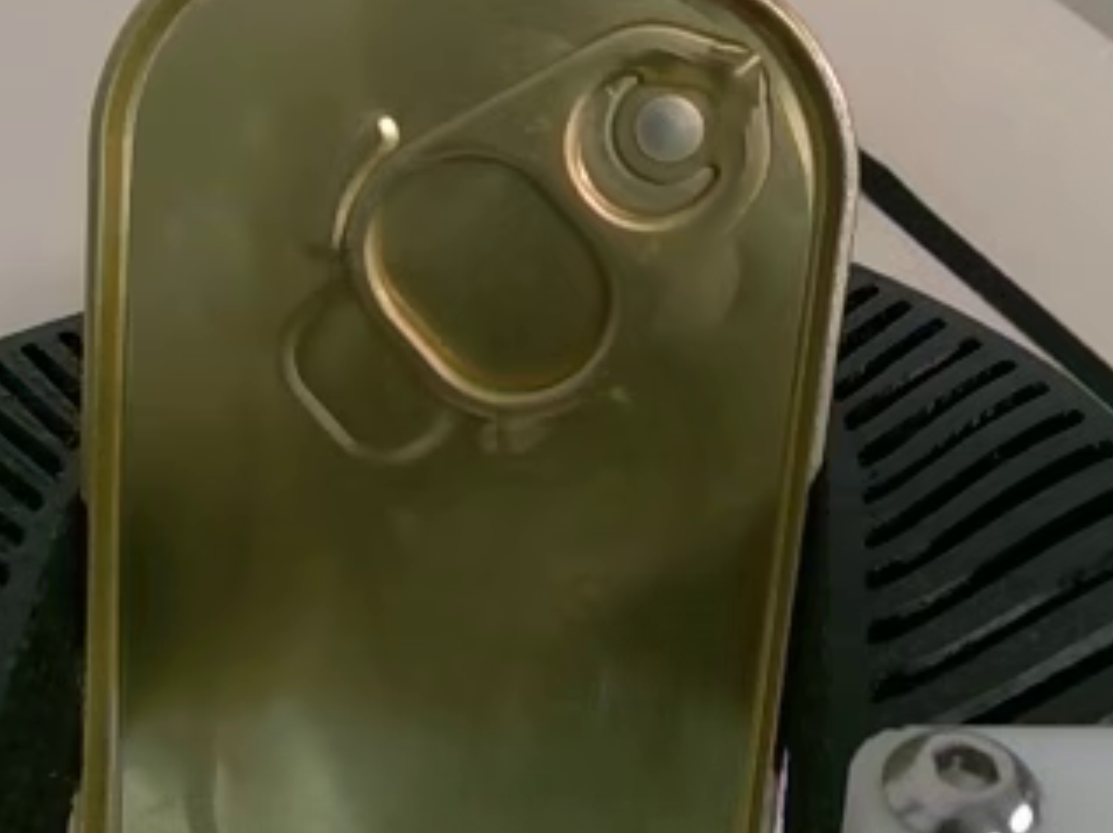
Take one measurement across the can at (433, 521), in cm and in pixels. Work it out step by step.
True size ≈ 5.2 cm
Edges: (89, 512), (800, 532)
Apparent size = √((800 - 89)² + (532 - 512)²) = 711 px
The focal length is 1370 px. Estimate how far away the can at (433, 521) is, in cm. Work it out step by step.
Depth = focal length · true size / apparent size = 1370 · 5.2 / 711 = 10.0 cm
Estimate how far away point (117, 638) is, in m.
0.101
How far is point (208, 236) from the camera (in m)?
0.097
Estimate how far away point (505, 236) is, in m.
0.098
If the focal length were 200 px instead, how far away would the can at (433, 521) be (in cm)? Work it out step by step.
Depth = focal length · true size / apparent size = 200 · 5.2 / 711 = 1.5 cm
